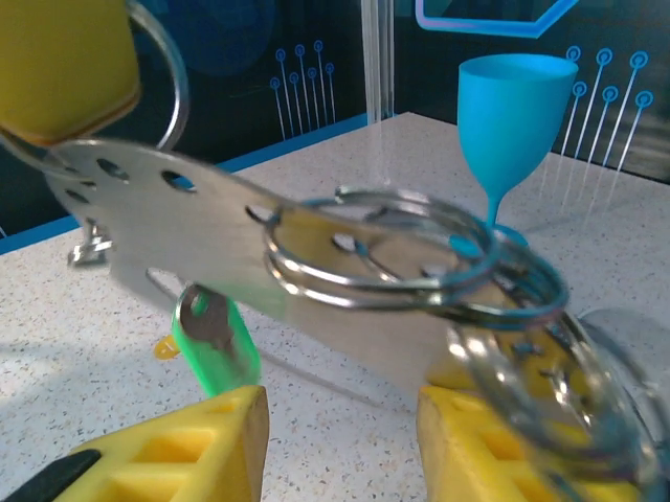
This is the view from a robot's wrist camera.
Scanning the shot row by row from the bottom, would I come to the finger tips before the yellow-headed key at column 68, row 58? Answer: yes
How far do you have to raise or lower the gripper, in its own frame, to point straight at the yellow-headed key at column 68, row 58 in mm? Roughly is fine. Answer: up: 72
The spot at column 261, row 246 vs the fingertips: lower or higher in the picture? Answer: higher
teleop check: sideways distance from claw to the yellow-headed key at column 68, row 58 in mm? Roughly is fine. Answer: left: 30
